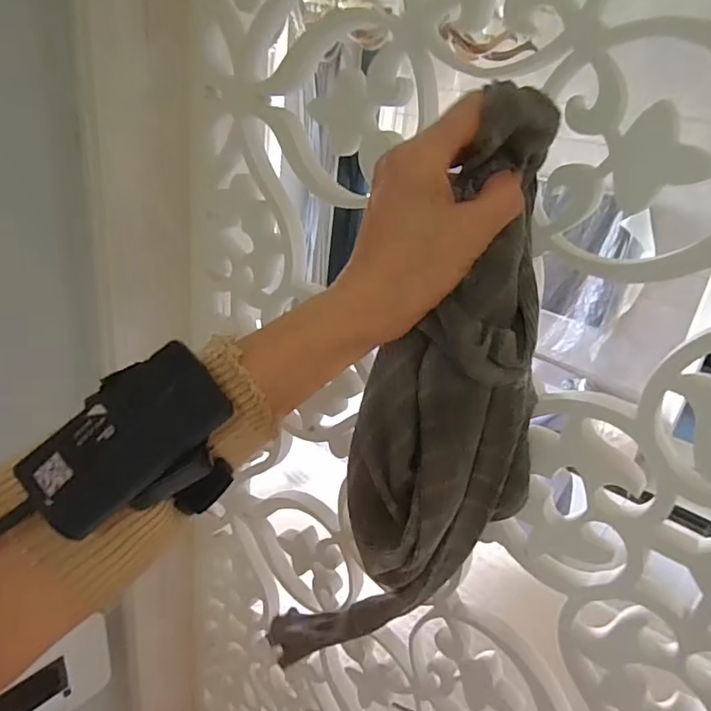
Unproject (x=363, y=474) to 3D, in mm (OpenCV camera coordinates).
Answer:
(5, 73, 348)

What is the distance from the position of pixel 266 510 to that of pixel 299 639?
0.132 meters

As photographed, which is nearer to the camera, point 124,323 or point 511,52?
point 511,52

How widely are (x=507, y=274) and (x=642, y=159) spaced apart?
0.291ft

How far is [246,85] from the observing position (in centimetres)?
44.6

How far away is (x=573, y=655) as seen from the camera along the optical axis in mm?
390

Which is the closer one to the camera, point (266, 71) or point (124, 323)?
point (266, 71)

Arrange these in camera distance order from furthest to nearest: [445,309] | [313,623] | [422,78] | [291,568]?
1. [291,568]
2. [313,623]
3. [422,78]
4. [445,309]

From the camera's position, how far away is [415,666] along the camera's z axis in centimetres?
49.0

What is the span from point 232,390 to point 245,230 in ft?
0.903

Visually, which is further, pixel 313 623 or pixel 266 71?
pixel 313 623

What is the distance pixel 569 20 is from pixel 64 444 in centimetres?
30.6

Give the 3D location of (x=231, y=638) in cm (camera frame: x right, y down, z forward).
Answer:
(-15.1, 34.6, 69.3)

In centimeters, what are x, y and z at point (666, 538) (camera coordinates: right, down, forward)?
(17.9, 10.5, 32.7)

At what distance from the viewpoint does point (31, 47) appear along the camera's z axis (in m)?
0.428

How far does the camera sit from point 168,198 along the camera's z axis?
1.674 ft

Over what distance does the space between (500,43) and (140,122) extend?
0.994 ft

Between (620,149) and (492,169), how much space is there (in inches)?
2.64

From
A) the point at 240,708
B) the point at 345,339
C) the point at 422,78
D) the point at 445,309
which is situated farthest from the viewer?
the point at 240,708

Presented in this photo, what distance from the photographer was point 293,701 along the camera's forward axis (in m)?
0.642

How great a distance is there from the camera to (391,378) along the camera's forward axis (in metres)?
0.338

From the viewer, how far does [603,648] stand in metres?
0.374

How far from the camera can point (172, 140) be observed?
496mm
